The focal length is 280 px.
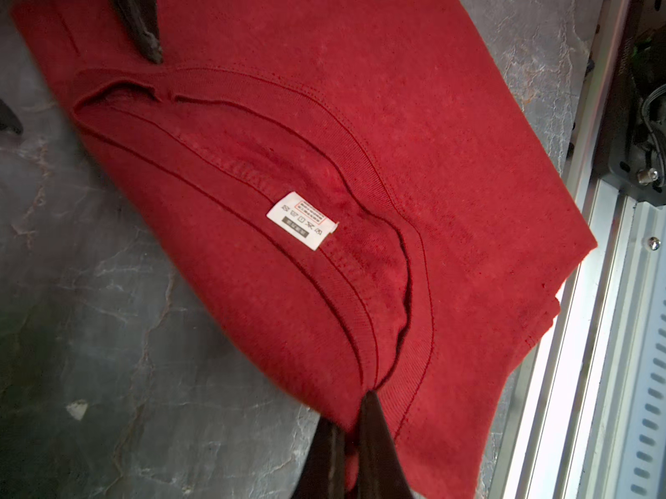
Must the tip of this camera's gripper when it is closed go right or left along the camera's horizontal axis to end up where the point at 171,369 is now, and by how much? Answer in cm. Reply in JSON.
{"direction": "left", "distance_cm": 8.8}

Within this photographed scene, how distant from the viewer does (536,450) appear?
18.2 centimetres

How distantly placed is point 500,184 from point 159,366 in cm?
22.7

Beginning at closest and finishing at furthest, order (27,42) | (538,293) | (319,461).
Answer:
(319,461) → (27,42) → (538,293)

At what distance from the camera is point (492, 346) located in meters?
0.172

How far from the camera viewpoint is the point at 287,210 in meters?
0.143

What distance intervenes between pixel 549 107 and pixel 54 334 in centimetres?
33.4

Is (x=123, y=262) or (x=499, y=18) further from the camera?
(x=499, y=18)

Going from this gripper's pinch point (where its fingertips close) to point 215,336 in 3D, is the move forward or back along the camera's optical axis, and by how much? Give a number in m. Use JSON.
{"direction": "forward", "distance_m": 0.056}

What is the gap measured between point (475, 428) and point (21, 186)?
265 mm

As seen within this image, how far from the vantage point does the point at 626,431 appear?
0.633 feet

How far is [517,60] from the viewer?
0.199 m

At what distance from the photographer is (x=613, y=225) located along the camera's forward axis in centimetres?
20.6

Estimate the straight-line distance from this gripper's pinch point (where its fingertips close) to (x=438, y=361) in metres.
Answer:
0.084

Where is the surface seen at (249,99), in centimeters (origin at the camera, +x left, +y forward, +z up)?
(4.4, 15.3, 7.6)

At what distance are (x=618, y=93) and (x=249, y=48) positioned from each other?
0.279 m

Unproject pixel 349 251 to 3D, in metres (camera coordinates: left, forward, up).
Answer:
(-0.009, 0.148, -0.001)

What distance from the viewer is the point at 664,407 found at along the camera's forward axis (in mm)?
200

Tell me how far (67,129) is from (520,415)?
30.6 cm

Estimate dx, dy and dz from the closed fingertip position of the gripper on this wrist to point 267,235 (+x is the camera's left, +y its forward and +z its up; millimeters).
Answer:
(37, 38, 56)

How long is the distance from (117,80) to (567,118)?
0.970 feet

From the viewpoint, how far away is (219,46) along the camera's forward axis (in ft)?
0.507

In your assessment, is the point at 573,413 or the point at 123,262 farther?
the point at 573,413

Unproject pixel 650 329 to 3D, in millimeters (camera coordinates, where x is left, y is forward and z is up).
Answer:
(-250, 203, -59)

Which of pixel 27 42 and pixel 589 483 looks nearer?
pixel 27 42

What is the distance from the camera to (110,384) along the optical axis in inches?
5.62

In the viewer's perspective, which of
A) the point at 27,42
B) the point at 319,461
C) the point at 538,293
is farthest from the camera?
the point at 538,293
